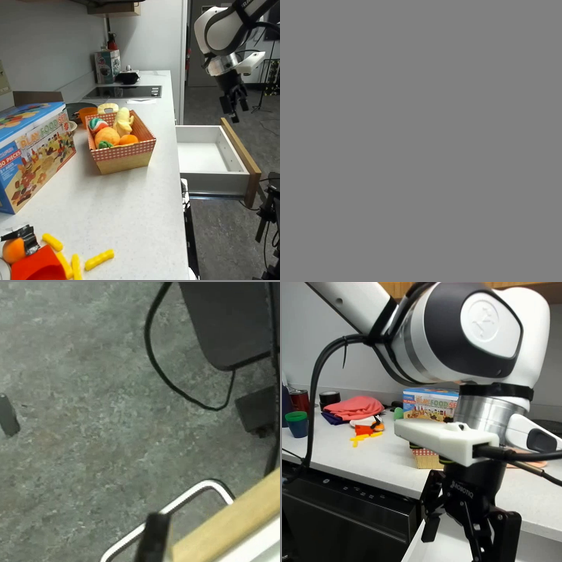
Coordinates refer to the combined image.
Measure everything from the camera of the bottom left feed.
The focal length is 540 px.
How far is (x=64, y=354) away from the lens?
1.249 m

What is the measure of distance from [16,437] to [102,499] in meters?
0.244

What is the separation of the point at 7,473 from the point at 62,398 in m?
0.208

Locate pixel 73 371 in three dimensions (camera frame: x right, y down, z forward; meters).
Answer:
(-0.144, -0.110, 1.238)

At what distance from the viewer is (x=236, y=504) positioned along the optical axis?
286 mm

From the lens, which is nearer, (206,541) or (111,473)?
(206,541)

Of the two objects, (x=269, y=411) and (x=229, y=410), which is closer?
(x=269, y=411)

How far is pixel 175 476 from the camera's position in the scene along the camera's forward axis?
1141 millimetres

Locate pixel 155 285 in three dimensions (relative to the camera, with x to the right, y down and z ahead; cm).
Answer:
(3.8, -29.8, 121.4)

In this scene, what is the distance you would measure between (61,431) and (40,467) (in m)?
0.093

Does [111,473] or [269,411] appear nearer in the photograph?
[269,411]

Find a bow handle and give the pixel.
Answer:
(183, 499)

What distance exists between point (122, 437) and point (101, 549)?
0.245 metres

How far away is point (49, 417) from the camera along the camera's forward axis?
4.057ft

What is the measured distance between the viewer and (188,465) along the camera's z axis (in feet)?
3.732

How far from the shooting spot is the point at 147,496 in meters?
1.151

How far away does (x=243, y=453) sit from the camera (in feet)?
3.639

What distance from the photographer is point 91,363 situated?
1.229 meters
